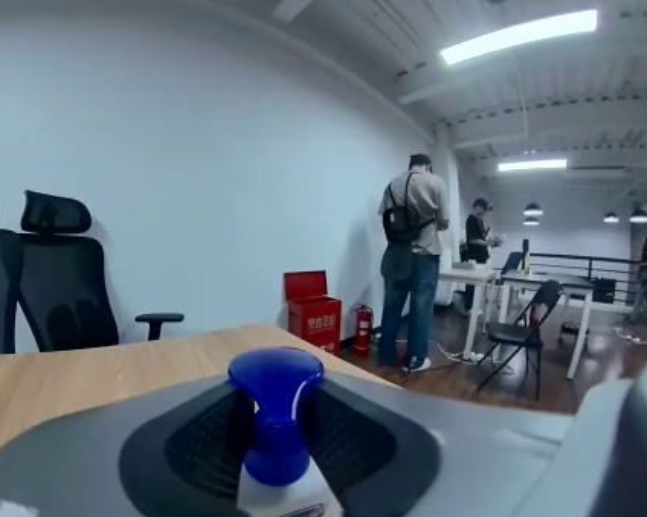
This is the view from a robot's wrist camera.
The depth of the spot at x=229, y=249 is four feet.
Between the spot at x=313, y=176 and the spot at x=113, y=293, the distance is five feet.
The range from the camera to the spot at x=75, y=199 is two feet.
